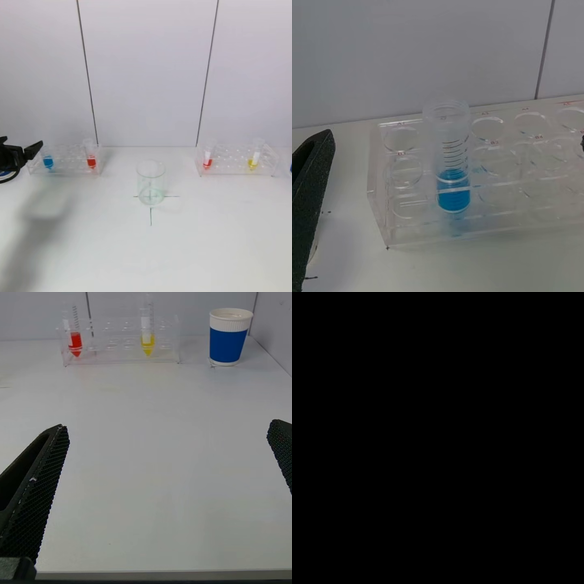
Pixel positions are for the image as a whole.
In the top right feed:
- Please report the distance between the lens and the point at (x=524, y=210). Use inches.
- 11.9 in
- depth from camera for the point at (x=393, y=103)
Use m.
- 0.392 m
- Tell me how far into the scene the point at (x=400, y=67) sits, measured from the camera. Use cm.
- 35.7 cm
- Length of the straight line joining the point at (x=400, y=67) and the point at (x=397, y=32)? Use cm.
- 4.1 cm
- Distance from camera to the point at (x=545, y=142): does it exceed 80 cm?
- no
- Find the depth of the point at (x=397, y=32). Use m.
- 0.328 m
